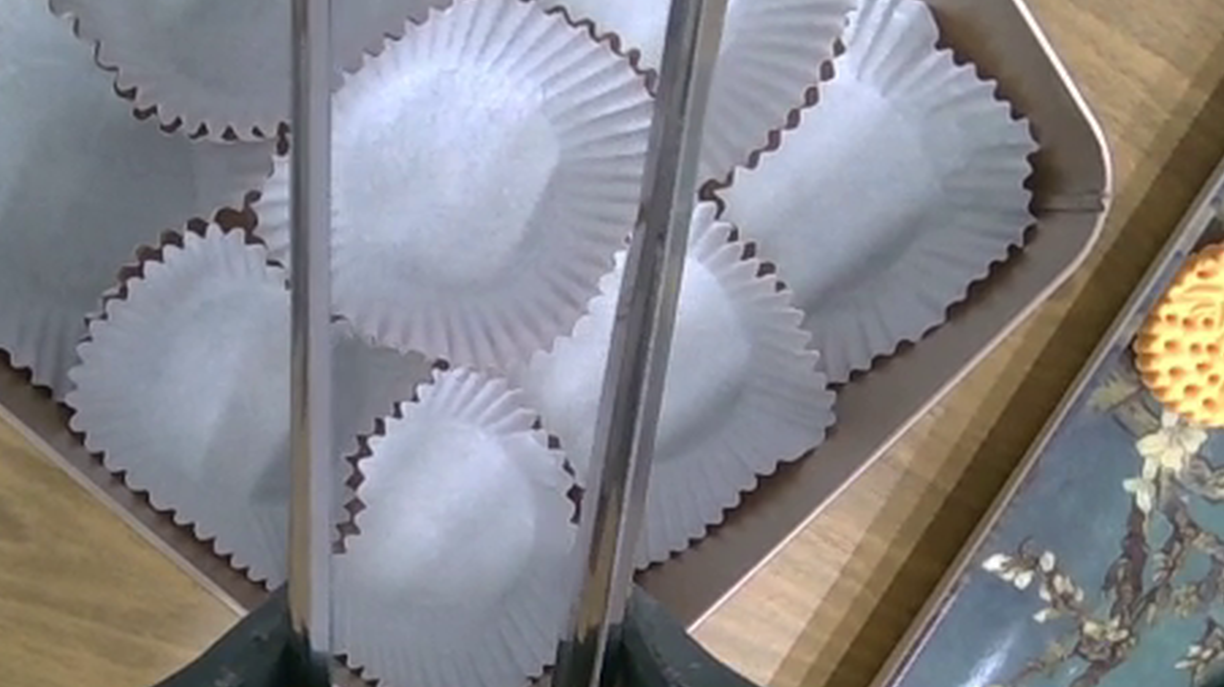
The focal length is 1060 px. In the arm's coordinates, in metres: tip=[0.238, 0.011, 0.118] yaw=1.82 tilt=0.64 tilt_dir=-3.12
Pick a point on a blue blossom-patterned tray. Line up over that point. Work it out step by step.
Blue blossom-patterned tray: pixel (1143, 563)
Spot straight below the gripper: (394, 461)
Error right in the picture ≈ 0.214 m
Error up in the picture ≈ -0.046 m
Picture right, in the arm's axes = (cos(yaw), sin(yaw)) = (cos(1.82), sin(1.82)) = (-0.247, 0.969)
Picture up, in the arm's axes = (-sin(yaw), cos(yaw)) = (-0.969, -0.247)
Move = error right × picture right + error up × picture up = 0.214 × (-0.247, 0.969) + (-0.046) × (-0.969, -0.247) = (-0.008, 0.219) m
New position = tip + move = (0.238, 0.011) + (-0.008, 0.219) = (0.230, 0.230) m
Distance to move = √((-0.008)² + 0.219²) = 0.219 m
Lined up to begin with (within 0.02 m)? 0.219 ≥ 0.02, so no
